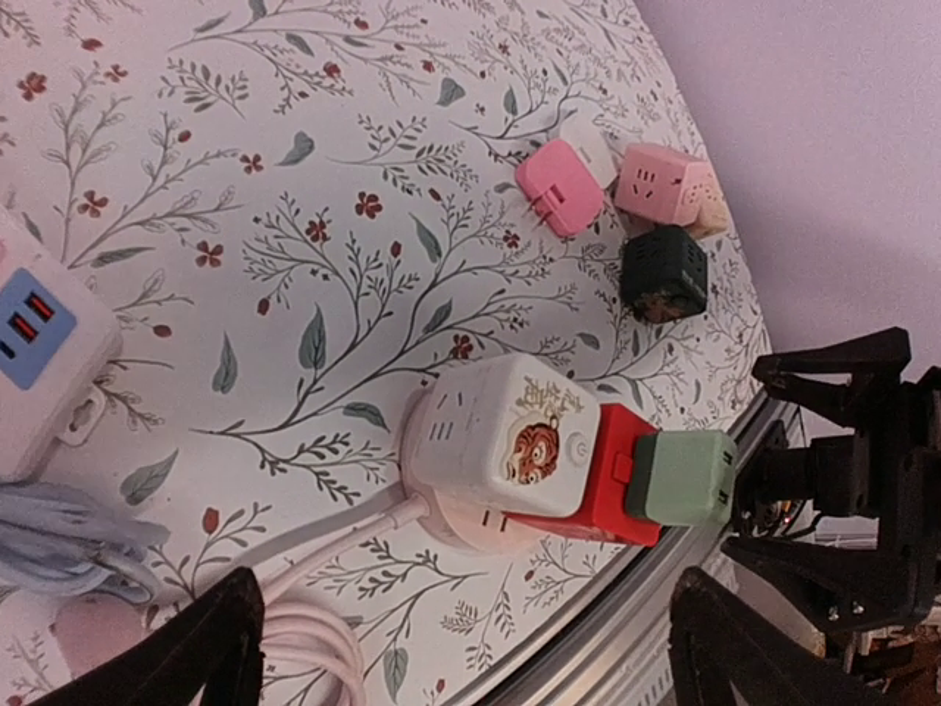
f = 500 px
[request] Should the photographer's focus distance for the power strip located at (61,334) be set nearer or farther compared with that for the black cube located at (665,268)? Format: JSON
[reply] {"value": "nearer"}
[request] From the camera, which is not to the right of the other, the power strip or the green cube located at (684,469)? Format: JSON
[reply] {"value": "the power strip"}
[request] If a detector's box slid from the black cube located at (665,268) onto the power strip by mistake, did it slide left or right? Format: JSON
[reply] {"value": "left"}
[request] With pixel x increasing to the right, is the black cube located at (665,268)'s x-coordinate minus the image centre's x positive or negative? Format: JSON
[reply] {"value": "positive"}
[request] A time-of-flight sensor at the camera times light round trips. Which gives the shorter round trip: the green cube located at (684,469) or the black cube located at (665,268)? Format: JSON
[reply] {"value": "the green cube"}
[request] Which way must the camera pan, right or left, for the green cube located at (684,469) to arrive at the middle of the frame? Format: JSON
[reply] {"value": "right"}
